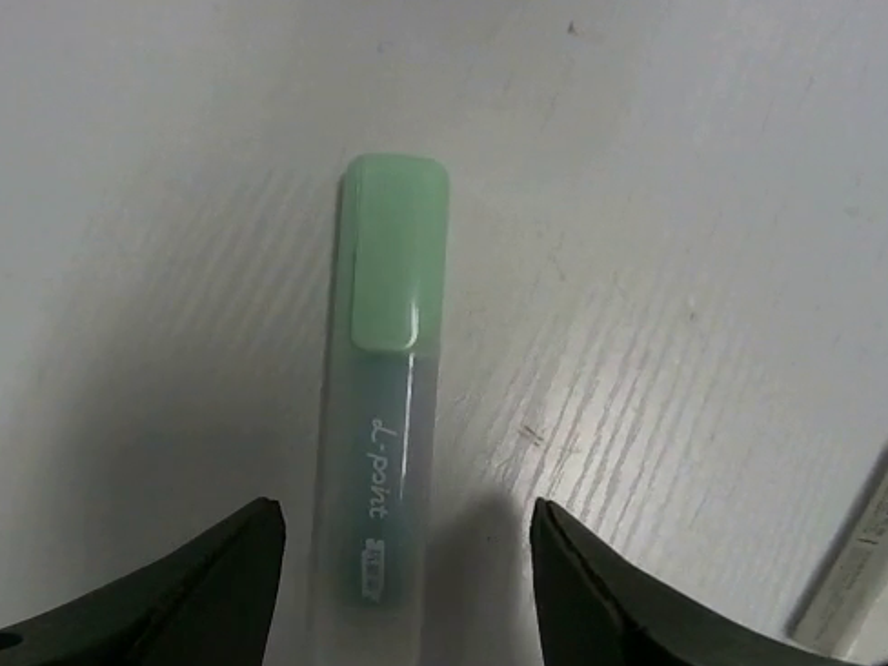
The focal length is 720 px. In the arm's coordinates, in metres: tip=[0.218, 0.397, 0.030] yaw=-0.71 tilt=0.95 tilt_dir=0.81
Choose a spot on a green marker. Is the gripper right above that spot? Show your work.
Green marker: pixel (386, 446)
Spot straight below the gripper: (404, 516)
Offset right in the picture ≈ -0.004 m
Offset up in the picture ≈ 0.015 m
Picture right, in the arm's axes = (cos(yaw), sin(yaw)) = (cos(-0.71), sin(-0.71)) = (0.758, -0.652)
Picture up, in the arm's axes = (-sin(yaw), cos(yaw)) = (0.652, 0.758)
Move = offset right × picture right + offset up × picture up = -0.004 × (0.758, -0.652) + 0.015 × (0.652, 0.758) = (0.007, 0.014) m
Goal = tip + move = (0.218, 0.397) + (0.007, 0.014) = (0.225, 0.411) m
Distance to move = √(0.007² + 0.014²) = 0.016 m
Lined up (within 0.02 m)? 0.016 < 0.02, so yes
